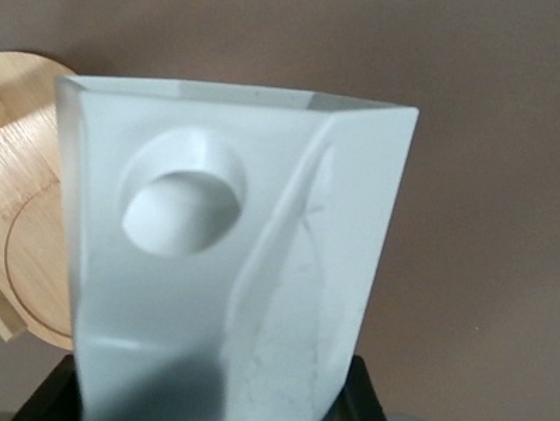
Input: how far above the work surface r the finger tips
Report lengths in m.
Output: 0.229 metres.
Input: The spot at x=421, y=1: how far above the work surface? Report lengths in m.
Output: 0.000 metres.
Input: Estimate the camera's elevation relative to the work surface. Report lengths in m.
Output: 0.376 metres.
